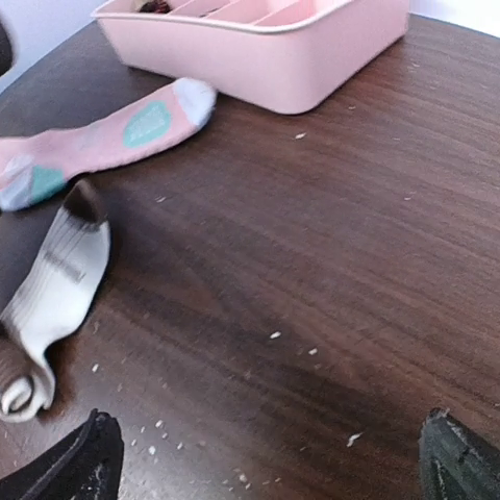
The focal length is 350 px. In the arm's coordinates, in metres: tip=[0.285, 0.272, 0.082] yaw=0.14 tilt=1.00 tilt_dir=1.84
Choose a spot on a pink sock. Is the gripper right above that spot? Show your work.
Pink sock: at (25, 169)
Where the gripper would land: (298, 441)
Error right in the image ≈ -0.249 m
Error up in the image ≈ 0.219 m
Image right, in the arm's axes = (cos(yaw), sin(yaw)) = (cos(0.14), sin(0.14)) = (0.990, 0.140)
Image up, in the arm's axes = (-sin(yaw), cos(yaw)) = (-0.140, 0.990)
Move = error right × image right + error up × image up = -0.249 × (0.990, 0.140) + 0.219 × (-0.140, 0.990) = (-0.277, 0.182) m
Target = tip + move = (0.285, 0.272) + (-0.277, 0.182) = (0.008, 0.454) m
Distance to move = √((-0.277)² + 0.182²) = 0.331 m
Lined up (within 0.02 m)? 0.331 ≥ 0.02, so no
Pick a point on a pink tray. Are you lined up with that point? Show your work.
Pink tray: at (275, 54)
Where the gripper would land: (298, 441)
Error right in the image ≈ 0.007 m (measured in the arm's xy plane; from this camera angle, the point appears left of the landing spot)
Error up in the image ≈ 0.225 m
Image right, in the arm's axes = (cos(yaw), sin(yaw)) = (cos(0.14), sin(0.14)) = (0.990, 0.140)
Image up, in the arm's axes = (-sin(yaw), cos(yaw)) = (-0.140, 0.990)
Move = error right × image right + error up × image up = 0.007 × (0.990, 0.140) + 0.225 × (-0.140, 0.990) = (-0.025, 0.224) m
Target = tip + move = (0.285, 0.272) + (-0.025, 0.224) = (0.260, 0.496) m
Distance to move = √((-0.025)² + 0.224²) = 0.225 m
Lined up (within 0.02 m)? 0.225 ≥ 0.02, so no
